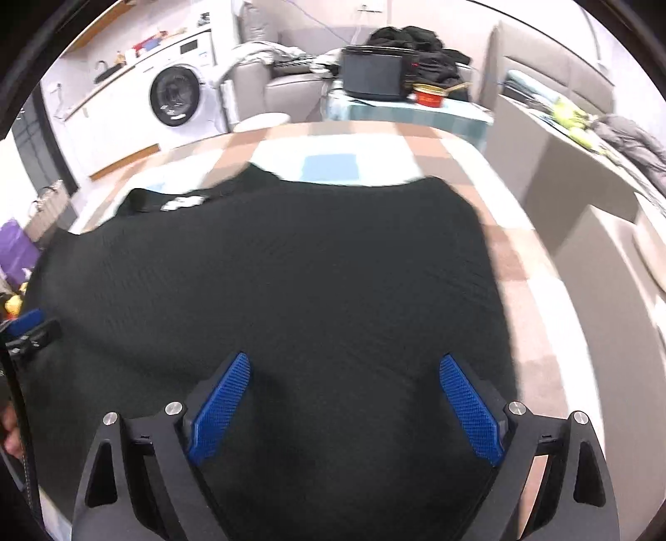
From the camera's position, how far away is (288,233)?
177 mm

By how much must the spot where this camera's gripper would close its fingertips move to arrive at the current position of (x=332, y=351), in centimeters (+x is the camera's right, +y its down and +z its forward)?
(-0.7, -0.1, 0.5)

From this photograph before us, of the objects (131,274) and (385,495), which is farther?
(131,274)

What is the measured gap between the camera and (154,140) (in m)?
1.47

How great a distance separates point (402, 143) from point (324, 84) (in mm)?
1346

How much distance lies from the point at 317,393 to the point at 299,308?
0.05 meters

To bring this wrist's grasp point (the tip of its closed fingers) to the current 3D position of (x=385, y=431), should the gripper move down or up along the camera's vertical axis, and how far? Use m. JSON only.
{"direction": "down", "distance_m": 0.035}

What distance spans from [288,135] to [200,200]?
0.18m

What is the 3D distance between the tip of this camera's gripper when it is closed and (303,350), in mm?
24

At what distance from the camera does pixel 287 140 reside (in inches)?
12.53

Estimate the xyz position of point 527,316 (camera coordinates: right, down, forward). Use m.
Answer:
(0.135, 0.022, 0.151)

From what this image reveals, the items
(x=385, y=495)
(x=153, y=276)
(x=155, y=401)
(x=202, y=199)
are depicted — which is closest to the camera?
(x=385, y=495)

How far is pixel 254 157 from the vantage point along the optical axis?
28.9 cm

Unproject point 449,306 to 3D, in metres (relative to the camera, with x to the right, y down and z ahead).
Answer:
(0.065, 0.012, 0.148)

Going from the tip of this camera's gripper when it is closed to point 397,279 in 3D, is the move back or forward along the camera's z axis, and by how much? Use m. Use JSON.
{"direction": "forward", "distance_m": 0.027}

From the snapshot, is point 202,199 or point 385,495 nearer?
point 385,495

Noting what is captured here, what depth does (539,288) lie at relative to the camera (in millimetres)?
164

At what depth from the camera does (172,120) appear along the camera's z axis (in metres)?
1.30

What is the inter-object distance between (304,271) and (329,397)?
7.8cm

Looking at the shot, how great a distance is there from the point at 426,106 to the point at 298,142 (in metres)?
0.75

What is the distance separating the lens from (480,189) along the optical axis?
0.24 meters

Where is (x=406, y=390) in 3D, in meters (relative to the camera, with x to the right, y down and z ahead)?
(0.033, 0.054, 0.123)

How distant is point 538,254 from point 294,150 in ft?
1.01

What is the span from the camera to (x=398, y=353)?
13.4cm

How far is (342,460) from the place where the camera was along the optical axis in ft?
0.34

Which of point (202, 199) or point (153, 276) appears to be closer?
point (153, 276)

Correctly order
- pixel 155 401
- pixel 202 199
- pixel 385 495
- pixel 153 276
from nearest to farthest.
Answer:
pixel 385 495
pixel 155 401
pixel 153 276
pixel 202 199
